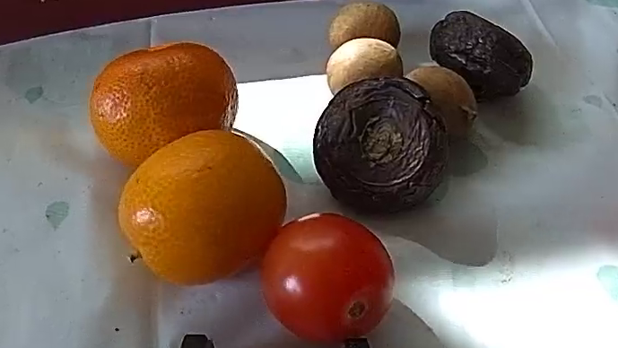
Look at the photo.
Q: I'm curious how wide the red tomato is.
A: Around 29 mm
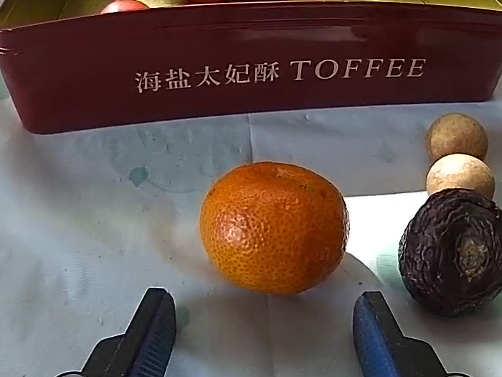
Q: I'm curious how wide the dimpled mandarin at pixel (273, 221) is.
A: Around 41 mm
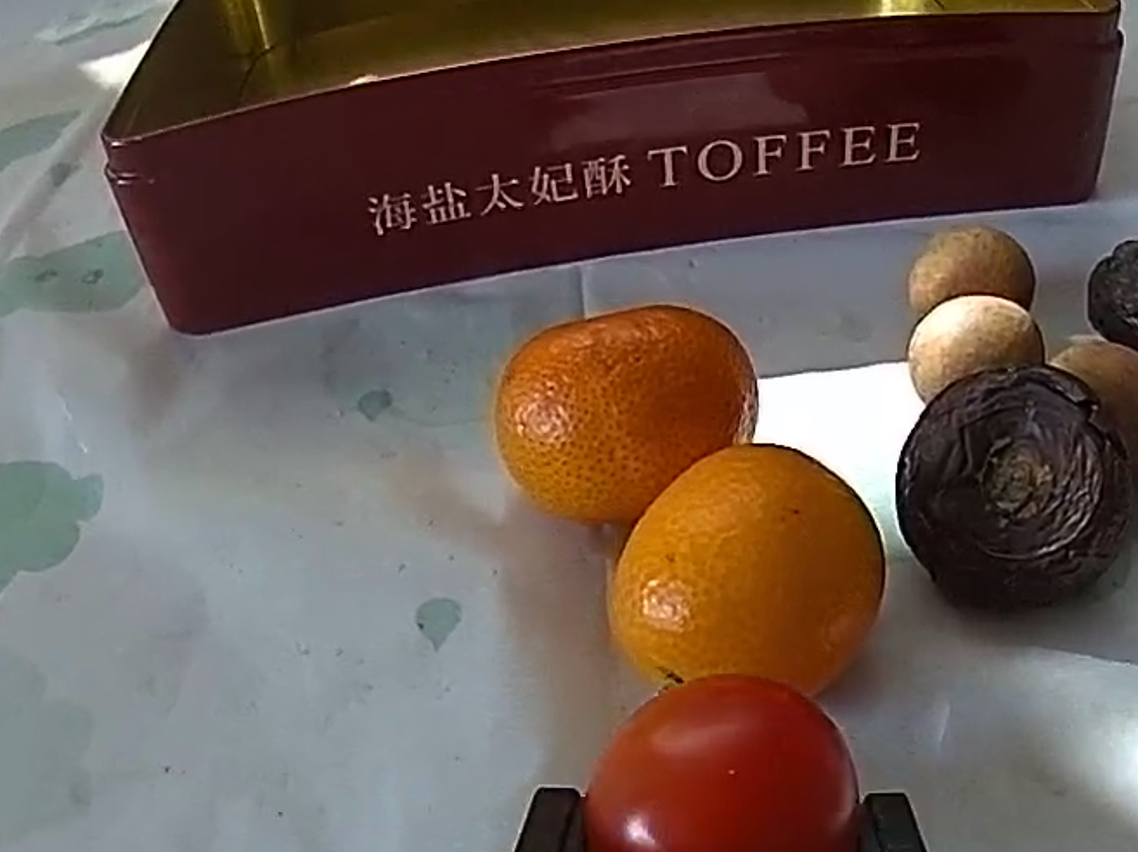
Q: I'm curious how wide the small dark purple fruit at pixel (1014, 485) is.
A: Around 37 mm
